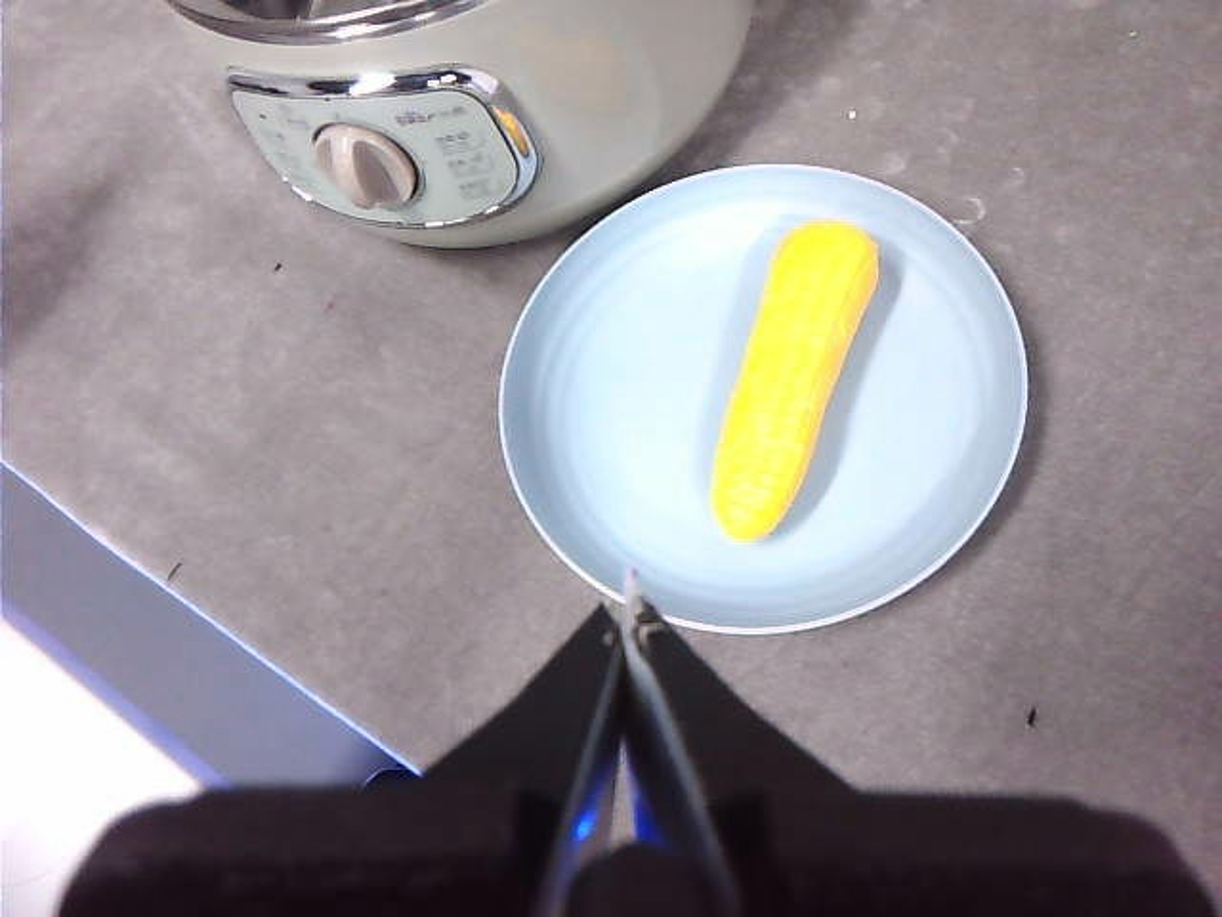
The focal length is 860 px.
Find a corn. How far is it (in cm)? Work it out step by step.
Location: (821, 285)
Opposite edges: (728, 531), (843, 223)
Size in pixels = √((843 − 728)² + (531 − 223)²) = 329 px
Real size ≈ 13.0 cm
Depth = focal length × real size / size in pixels = 860 × 13.0 / 329 = 34.0 cm
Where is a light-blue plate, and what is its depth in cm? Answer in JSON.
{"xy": [625, 348], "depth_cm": 36.9}
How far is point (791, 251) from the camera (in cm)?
33.7
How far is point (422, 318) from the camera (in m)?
0.403
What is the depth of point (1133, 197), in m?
0.351
